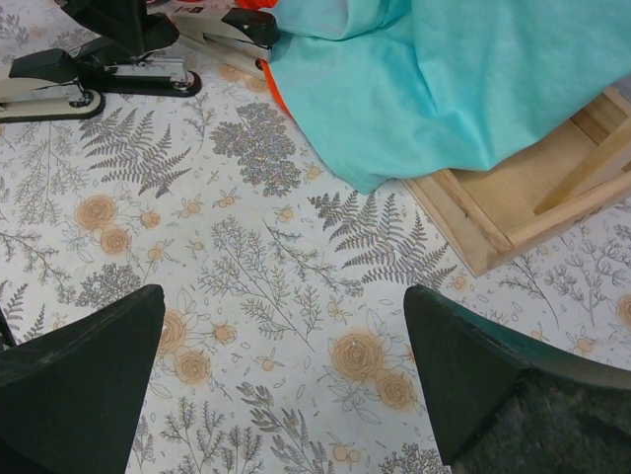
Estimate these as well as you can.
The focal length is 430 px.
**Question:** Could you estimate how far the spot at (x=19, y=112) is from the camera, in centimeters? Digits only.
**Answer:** 45.2

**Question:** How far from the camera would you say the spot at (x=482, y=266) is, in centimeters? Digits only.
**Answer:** 39.3

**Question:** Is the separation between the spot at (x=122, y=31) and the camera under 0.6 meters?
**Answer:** yes

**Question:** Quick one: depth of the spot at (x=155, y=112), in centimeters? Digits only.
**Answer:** 47.7

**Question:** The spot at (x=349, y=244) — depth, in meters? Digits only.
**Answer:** 0.418

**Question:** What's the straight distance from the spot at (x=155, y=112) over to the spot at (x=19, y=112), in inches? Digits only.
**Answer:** 5.9

